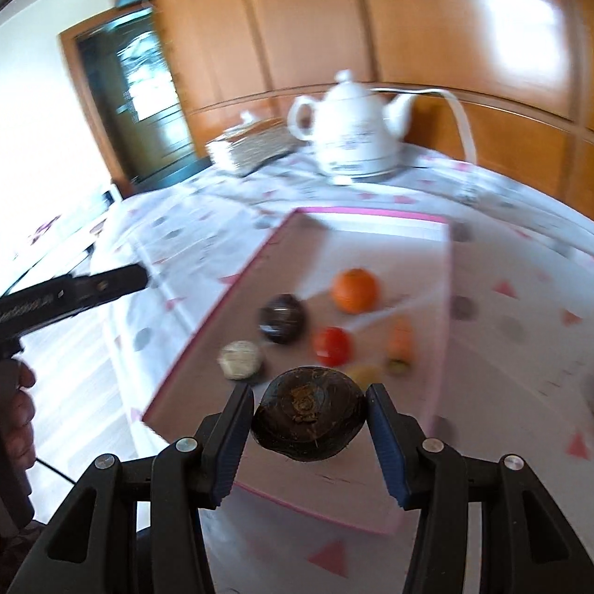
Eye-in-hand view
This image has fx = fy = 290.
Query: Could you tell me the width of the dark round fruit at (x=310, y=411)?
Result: The dark round fruit at (x=310, y=411): about 0.041 m.
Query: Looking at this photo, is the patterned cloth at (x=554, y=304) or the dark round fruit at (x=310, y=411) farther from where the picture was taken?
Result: The patterned cloth, by depth.
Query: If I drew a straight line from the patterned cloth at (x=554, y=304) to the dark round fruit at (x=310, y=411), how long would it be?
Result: roughly 0.280 m
